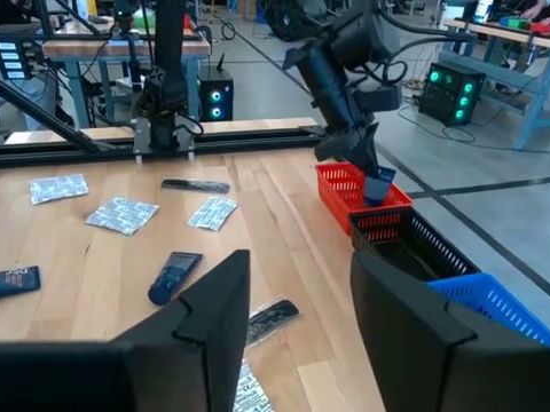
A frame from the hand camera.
Between the spot at pixel (279, 63) and the spot at pixel (527, 171), the one more in the foreground is the spot at pixel (527, 171).
The spot at pixel (501, 337) is at a depth of 62 millimetres.
Comparing the spot at pixel (38, 169) and the spot at pixel (472, 248), the more distant object is the spot at pixel (472, 248).
In this image, the depth of the spot at pixel (61, 175) is roughly 702 millimetres.
The distance from the camera to the spot at pixel (22, 315) is 429 millimetres.
Going straight from the spot at pixel (61, 175) to the spot at pixel (38, 169) covers 56 millimetres.
